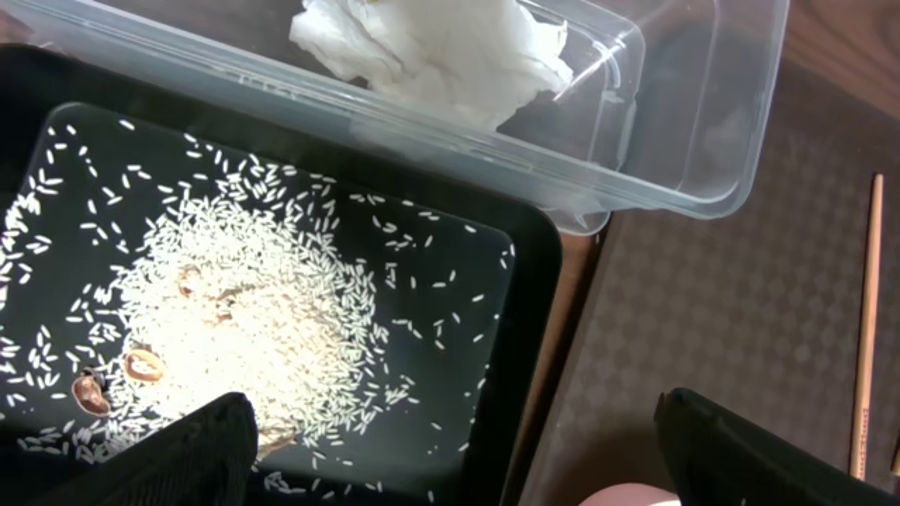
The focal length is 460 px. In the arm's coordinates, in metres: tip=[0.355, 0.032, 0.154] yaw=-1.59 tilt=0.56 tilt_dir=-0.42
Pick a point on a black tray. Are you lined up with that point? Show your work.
Black tray: pixel (478, 367)
Spot straight below the gripper: (381, 330)
Error right in the image: about 0.055 m
Error up in the image: about -0.022 m
Image right, in the arm's axes = (cos(yaw), sin(yaw)) = (cos(-1.59), sin(-1.59)) = (-0.019, -1.000)
Image up, in the arm's axes = (-sin(yaw), cos(yaw)) = (1.000, -0.019)
Move = error right * image right + error up * image up = 0.055 * (-0.019, -1.000) + (-0.022) * (1.000, -0.019) = (-0.023, -0.055) m
New position = tip + move = (0.355, 0.032) + (-0.023, -0.055) = (0.332, -0.023) m
Distance to move = sqrt((-0.023)^2 + (-0.055)^2) = 0.060 m
Lined up (within 0.02 m)? 0.060 >= 0.02, so no
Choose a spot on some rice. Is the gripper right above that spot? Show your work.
Rice: pixel (241, 323)
Spot straight below the gripper: (381, 330)
Error right in the image: about -0.072 m
Error up in the image: about 0.004 m
Image right, in the arm's axes = (cos(yaw), sin(yaw)) = (cos(-1.59), sin(-1.59)) = (-0.019, -1.000)
Image up, in the arm's axes = (-sin(yaw), cos(yaw)) = (1.000, -0.019)
Move = error right * image right + error up * image up = -0.072 * (-0.019, -1.000) + 0.004 * (1.000, -0.019) = (0.005, 0.072) m
New position = tip + move = (0.355, 0.032) + (0.005, 0.072) = (0.360, 0.104) m
Distance to move = sqrt(0.005^2 + 0.072^2) = 0.072 m
Lined up (within 0.02 m)? 0.072 >= 0.02, so no
